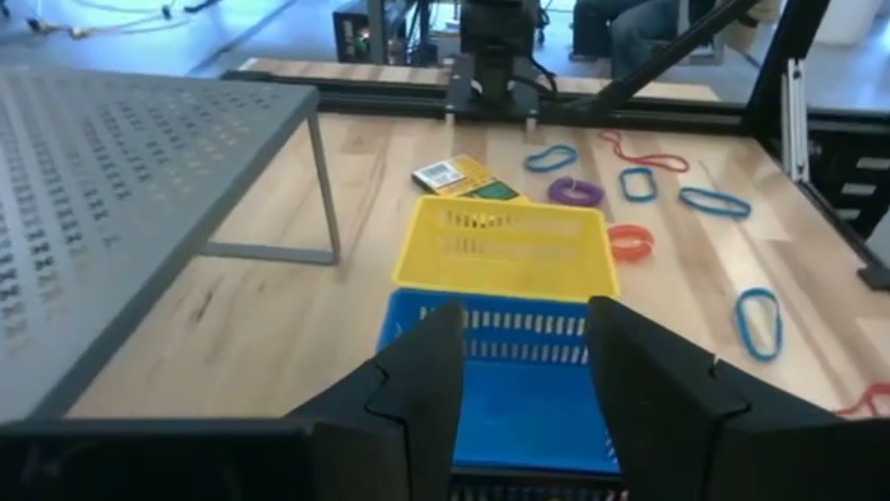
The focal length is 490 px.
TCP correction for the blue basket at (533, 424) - 1.8cm right; 16.4cm down
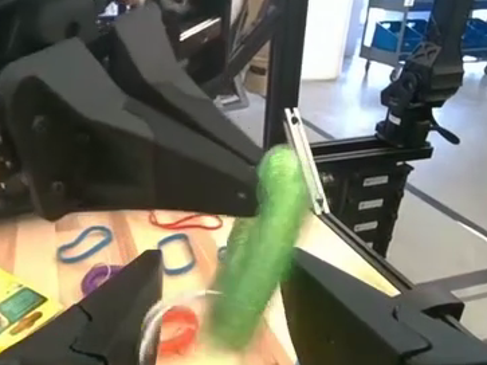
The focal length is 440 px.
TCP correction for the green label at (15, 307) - 16.6cm left; 17.7cm down
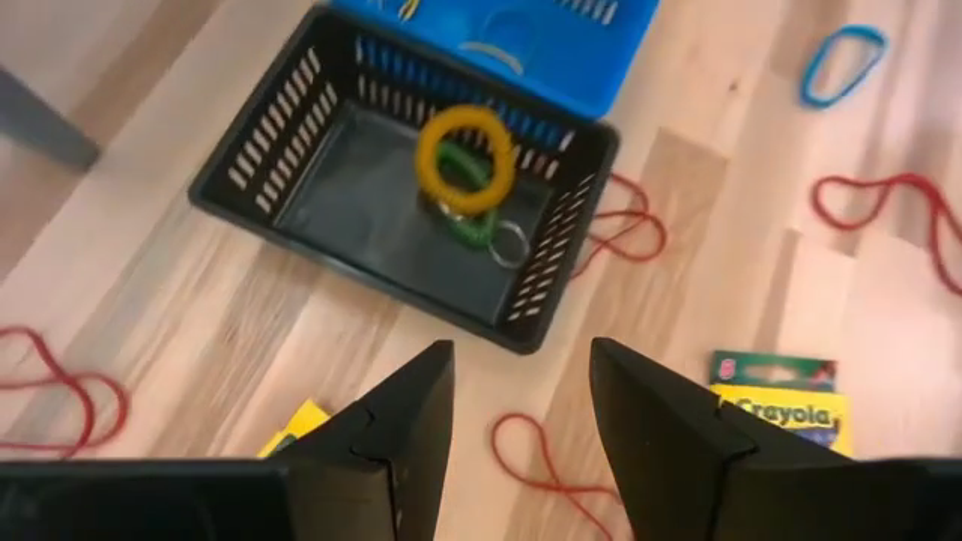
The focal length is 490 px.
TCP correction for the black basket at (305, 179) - 10.4cm left; 1.5cm up
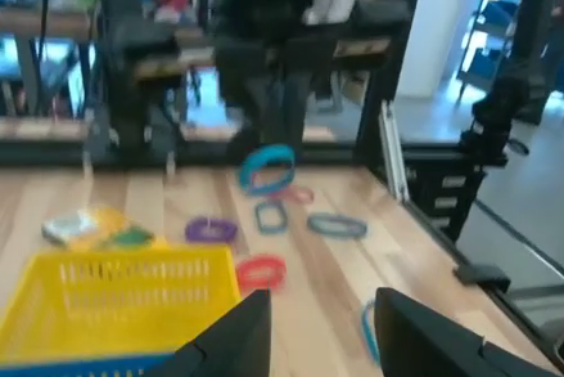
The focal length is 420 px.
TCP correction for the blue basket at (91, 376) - 12.9cm left; 10.8cm down
